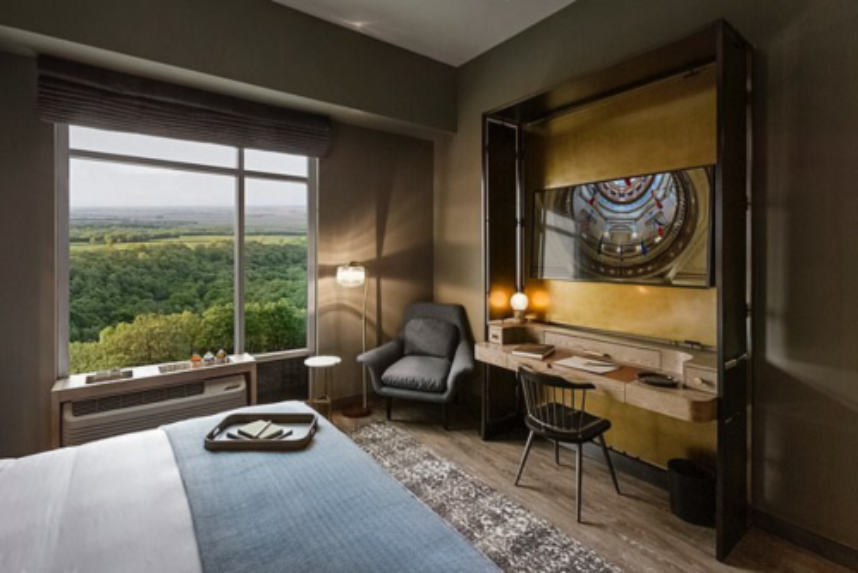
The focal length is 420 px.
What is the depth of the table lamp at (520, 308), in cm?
325.7
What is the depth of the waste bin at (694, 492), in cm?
217.6
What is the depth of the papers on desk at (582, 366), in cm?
255.9
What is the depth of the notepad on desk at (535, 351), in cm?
285.9
